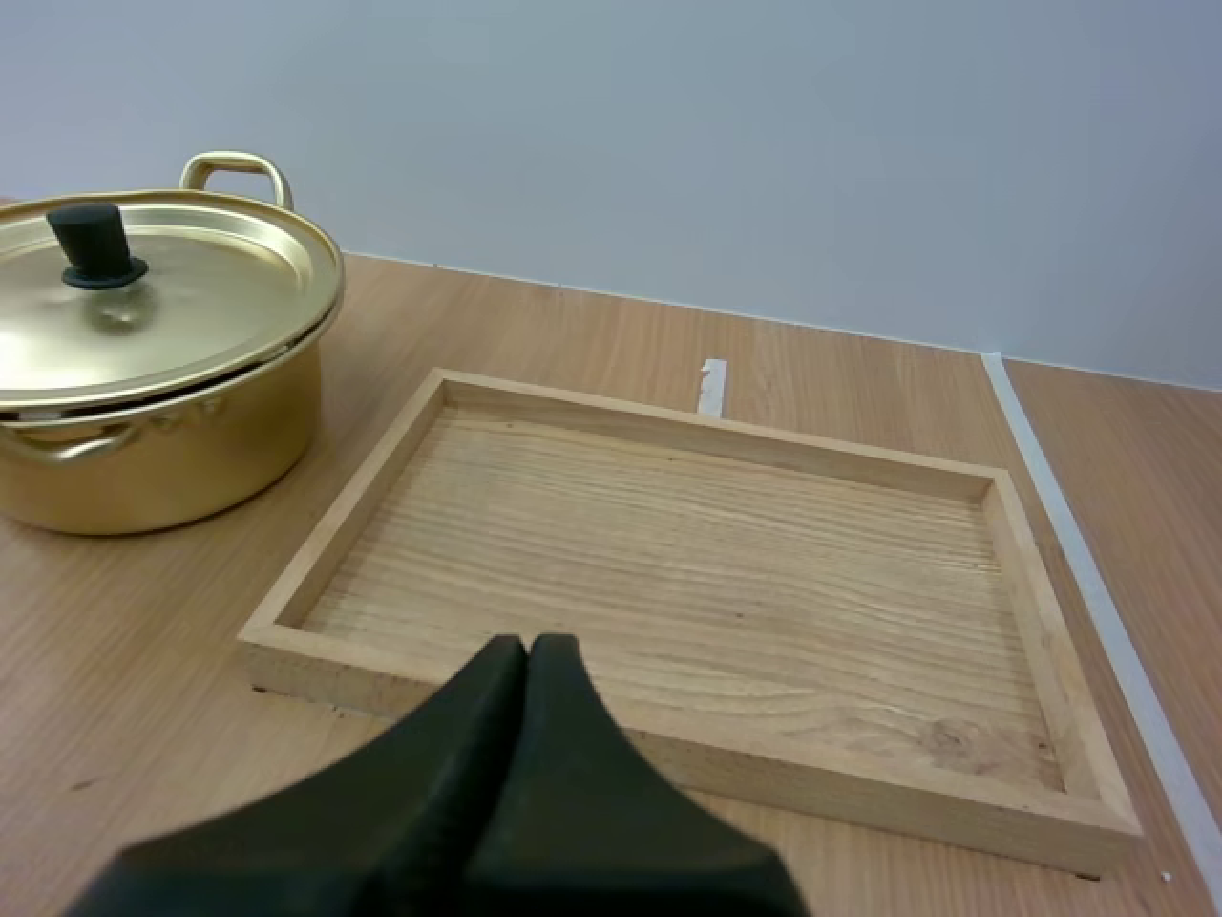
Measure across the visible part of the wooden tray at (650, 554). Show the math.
Real size ≈ 26.1 cm
Edge pixels: (325, 516), (1083, 682)
Apparent size = √((1083 - 325)² + (682 - 516)²) = 776 px
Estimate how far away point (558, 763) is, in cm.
7.2
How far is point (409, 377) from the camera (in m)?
0.379
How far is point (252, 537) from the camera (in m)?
0.284
